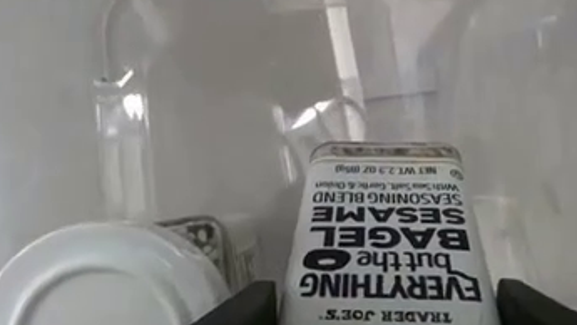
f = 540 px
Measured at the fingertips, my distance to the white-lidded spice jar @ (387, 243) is 1.5 cm.
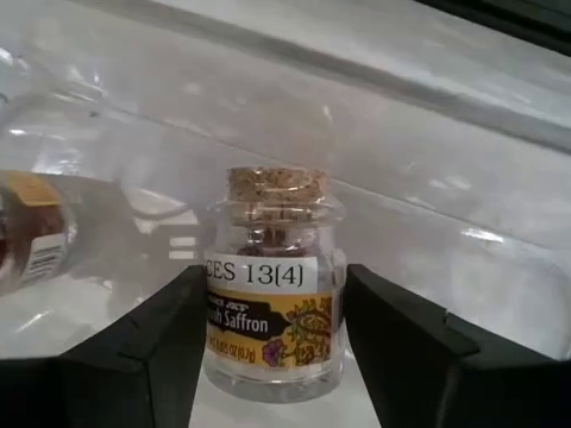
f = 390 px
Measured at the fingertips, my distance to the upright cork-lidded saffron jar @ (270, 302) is 1.8 cm.
